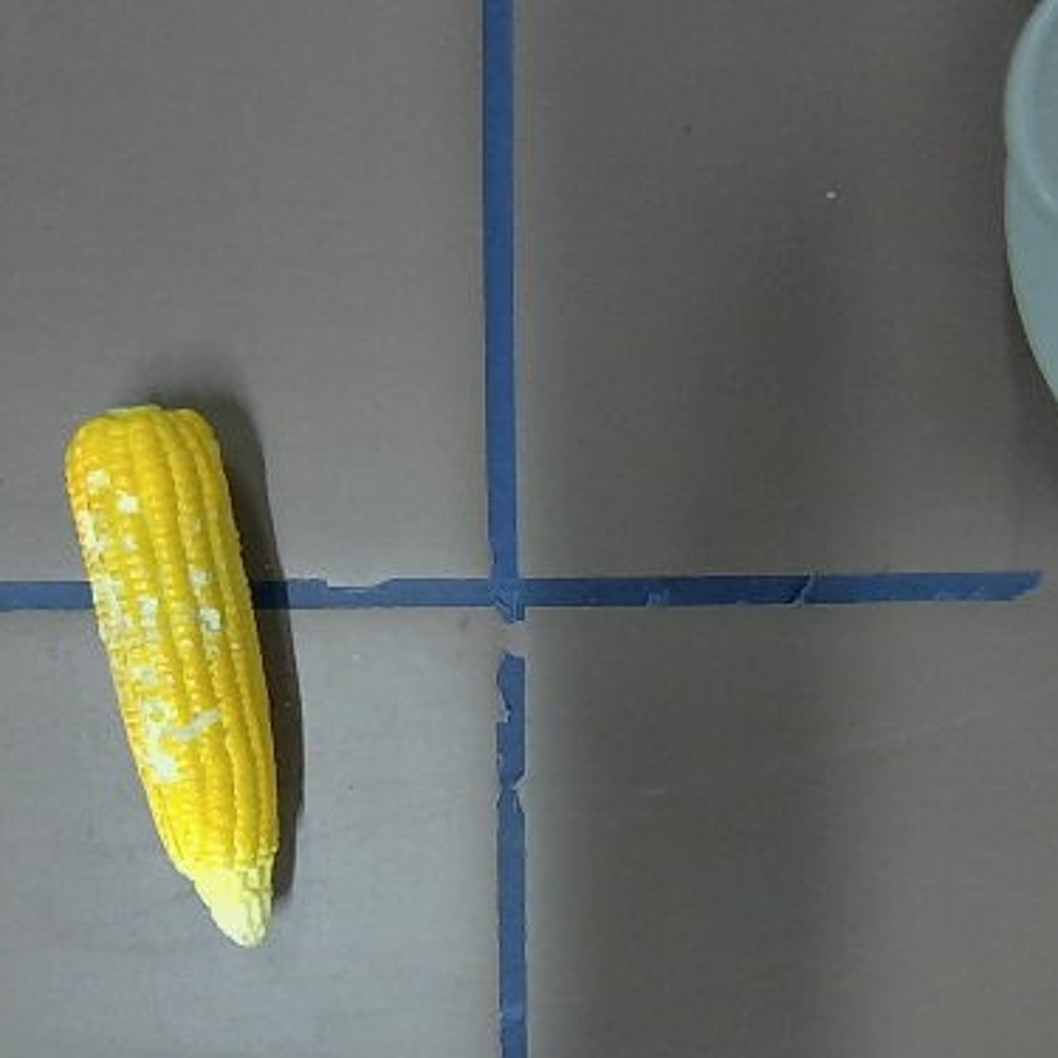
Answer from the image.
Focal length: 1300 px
Going by the picture, should the corn be shifted right or left to make it less off-centre?
Answer:
right
After a vertical flip (top swapped with bottom), which half of the image would the corn be in, left or right?
Answer:
left
